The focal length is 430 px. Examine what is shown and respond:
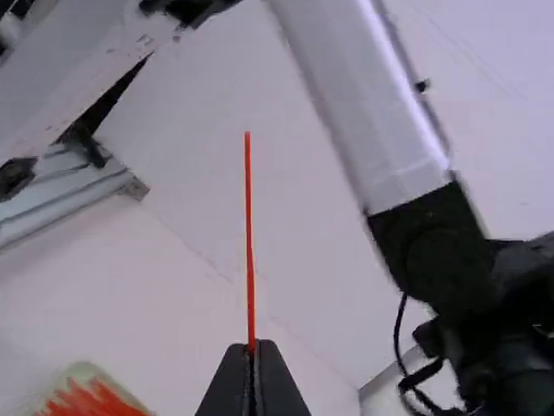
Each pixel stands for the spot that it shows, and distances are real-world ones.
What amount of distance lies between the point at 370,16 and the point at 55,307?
48.7cm

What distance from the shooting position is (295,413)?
63mm

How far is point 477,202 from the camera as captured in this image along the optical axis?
31.17 inches

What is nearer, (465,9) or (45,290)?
(45,290)

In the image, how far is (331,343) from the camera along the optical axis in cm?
90.3

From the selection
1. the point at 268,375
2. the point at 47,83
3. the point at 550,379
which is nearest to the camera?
the point at 268,375

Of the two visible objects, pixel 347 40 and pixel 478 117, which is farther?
pixel 478 117

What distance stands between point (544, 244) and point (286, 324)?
2.270 feet

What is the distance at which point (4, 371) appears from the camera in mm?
411

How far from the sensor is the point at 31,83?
0.952 feet

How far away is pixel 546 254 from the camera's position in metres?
0.248

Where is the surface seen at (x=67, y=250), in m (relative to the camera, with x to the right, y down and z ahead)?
(-0.306, 0.062, 0.600)

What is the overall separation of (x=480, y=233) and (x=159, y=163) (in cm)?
68.9

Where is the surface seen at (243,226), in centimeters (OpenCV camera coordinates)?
(-6.7, 3.8, 84.7)

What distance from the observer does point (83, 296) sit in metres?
0.559

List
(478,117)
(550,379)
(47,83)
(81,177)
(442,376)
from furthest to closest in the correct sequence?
(442,376) > (478,117) > (81,177) > (47,83) > (550,379)

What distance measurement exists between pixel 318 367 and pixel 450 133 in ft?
1.718

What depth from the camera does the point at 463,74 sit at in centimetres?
73.6

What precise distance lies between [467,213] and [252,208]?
61.8 centimetres

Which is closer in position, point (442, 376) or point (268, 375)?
point (268, 375)

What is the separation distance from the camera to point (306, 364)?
0.859 m

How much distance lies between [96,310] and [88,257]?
0.100m

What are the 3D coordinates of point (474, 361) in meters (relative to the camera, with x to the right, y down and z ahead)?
(0.110, 0.086, 0.242)
